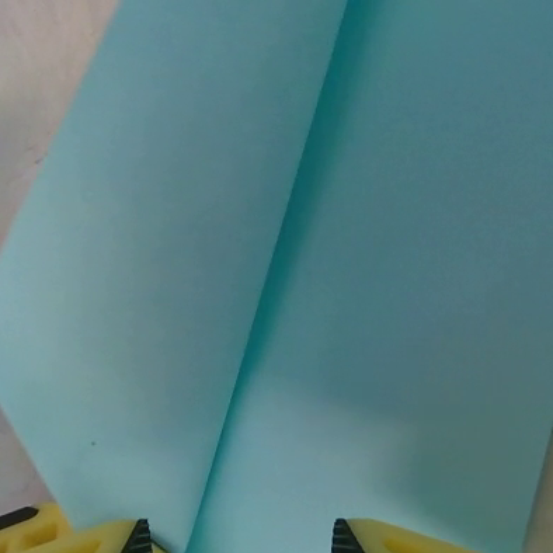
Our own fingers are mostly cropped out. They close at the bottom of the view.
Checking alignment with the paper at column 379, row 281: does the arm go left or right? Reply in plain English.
Relative to the end effector, the paper at column 379, row 281 falls on the right.
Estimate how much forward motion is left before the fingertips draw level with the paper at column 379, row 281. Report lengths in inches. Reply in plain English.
Only counting the approach direction, the paper at column 379, row 281 is forward of the fingertip plane by 0.9 inches.
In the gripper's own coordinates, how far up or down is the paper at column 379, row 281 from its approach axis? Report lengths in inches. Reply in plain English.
The TCP, moving up or down in the gripper's own frame to center on the paper at column 379, row 281, needs to go 1.5 inches up.
